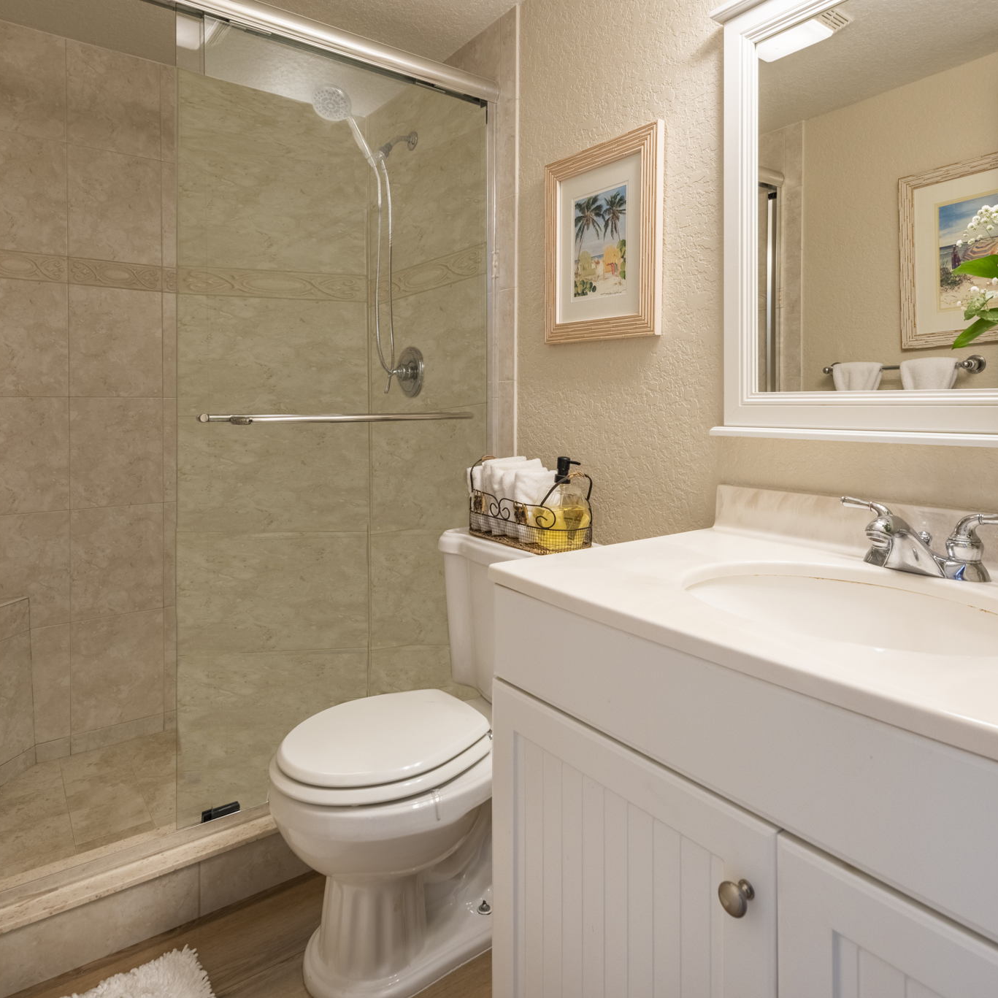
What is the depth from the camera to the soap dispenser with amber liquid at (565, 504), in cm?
151.9
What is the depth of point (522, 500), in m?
1.527
